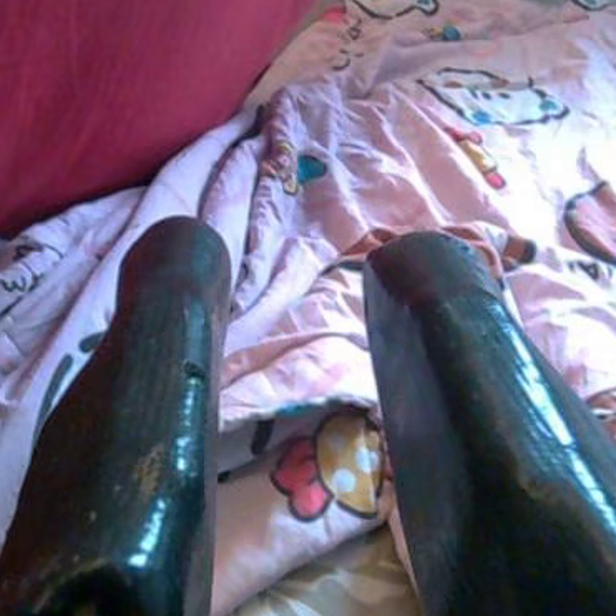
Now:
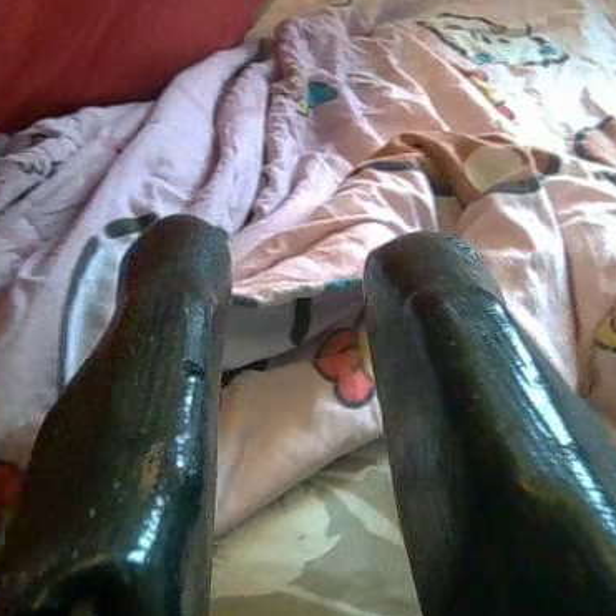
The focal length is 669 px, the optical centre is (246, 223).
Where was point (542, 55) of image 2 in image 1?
[542, 111]
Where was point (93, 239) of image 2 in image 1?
[67, 357]
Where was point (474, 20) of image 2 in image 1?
[475, 74]
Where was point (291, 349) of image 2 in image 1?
[252, 459]
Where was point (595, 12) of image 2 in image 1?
[599, 61]
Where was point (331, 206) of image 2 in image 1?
[296, 314]
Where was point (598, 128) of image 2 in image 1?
[591, 194]
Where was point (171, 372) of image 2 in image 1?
on the gripper
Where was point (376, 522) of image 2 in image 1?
out of view
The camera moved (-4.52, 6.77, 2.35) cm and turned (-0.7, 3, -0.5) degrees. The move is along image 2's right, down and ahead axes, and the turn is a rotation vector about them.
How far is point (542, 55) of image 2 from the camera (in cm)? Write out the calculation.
Match in image 1: (542, 111)
Lens distortion: small
With the camera's turn undone = (542, 111) rotated by (0.7, -3, 0.5) degrees = (503, 107)
Disparity in y = 107 - 55 = 52 px
Pixels from centre = 107 - 223 = -116 px
Depth = (focal length * move down - pixels from centre * move ahead) / disparity = (669 * 6.77 - (-116) * 2.35) / 52 = (4529.13 - (-272.6)) / 52 = 4801.73 / 52 = 92.3 cm
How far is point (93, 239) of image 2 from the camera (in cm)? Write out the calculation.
Match in image 1: (67, 357)
Lens distortion: small
With the camera's turn undone = (67, 357) rotated by (0.7, -3, 0.5) degrees = (28, 349)
Disparity in y = 349 - 239 = 110 px
Pixels from centre = 349 - 223 = 126 px
Depth = (focal length * move down - pixels from centre * move ahead) / disparity = (669 * 6.77 - 126 * 2.35) / 110 = (4529.13 - 296.1) / 110 = 4233.03 / 110 = 38.5 cm
